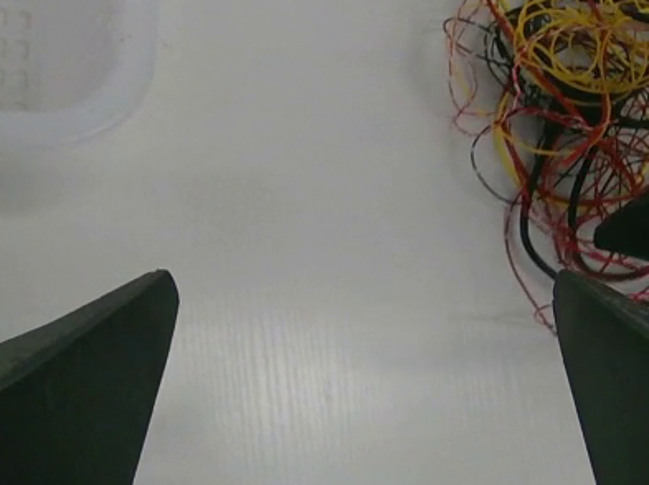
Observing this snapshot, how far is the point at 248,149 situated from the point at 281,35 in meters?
0.075

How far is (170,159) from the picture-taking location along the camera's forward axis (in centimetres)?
33.2

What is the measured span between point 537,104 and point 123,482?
37.1cm

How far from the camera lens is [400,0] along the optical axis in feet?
1.336

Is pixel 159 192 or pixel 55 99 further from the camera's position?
pixel 159 192

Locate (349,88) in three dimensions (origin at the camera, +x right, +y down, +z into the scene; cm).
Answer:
(1.2, -9.1, 37.8)

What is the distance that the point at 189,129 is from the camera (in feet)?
1.113

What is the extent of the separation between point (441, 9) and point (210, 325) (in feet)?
0.838

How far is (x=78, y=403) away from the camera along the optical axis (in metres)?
0.105

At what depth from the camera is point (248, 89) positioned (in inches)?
14.01

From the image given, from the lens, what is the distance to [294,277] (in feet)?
1.118

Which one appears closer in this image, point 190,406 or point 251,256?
point 190,406

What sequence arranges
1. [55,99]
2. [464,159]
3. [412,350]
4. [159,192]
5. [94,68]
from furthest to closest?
[464,159] > [412,350] > [159,192] > [55,99] > [94,68]

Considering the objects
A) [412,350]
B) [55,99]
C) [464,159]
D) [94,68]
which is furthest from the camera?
[464,159]

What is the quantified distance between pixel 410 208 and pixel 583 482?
0.191 m

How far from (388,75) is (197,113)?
0.121 m

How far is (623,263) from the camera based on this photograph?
0.412 metres

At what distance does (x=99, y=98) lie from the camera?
22.2 cm

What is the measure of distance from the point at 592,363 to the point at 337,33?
0.305m

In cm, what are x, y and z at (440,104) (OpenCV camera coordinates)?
(7.0, -8.6, 39.9)

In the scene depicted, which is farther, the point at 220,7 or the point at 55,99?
the point at 220,7

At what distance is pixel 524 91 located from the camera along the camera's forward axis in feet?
1.381

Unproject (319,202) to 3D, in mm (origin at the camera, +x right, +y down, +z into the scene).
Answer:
(-5, -22, 356)
